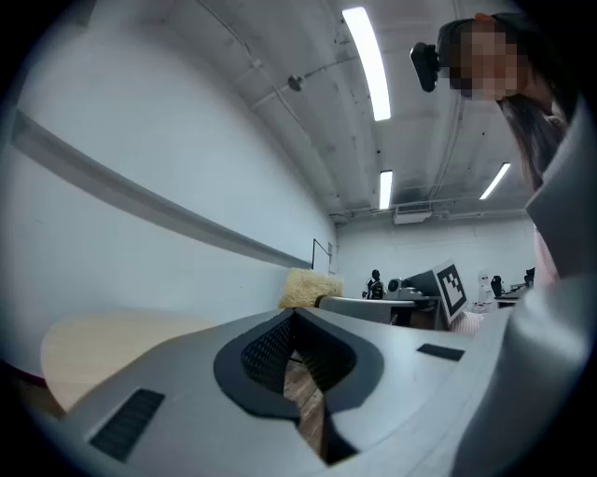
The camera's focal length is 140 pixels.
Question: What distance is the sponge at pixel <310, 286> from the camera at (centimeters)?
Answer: 16cm

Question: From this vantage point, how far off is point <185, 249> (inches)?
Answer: 34in

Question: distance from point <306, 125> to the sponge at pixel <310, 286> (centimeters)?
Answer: 233cm

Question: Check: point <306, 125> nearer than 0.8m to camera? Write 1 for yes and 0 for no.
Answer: 0

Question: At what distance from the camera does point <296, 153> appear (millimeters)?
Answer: 2019mm

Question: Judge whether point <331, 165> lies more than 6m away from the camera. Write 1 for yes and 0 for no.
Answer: 0

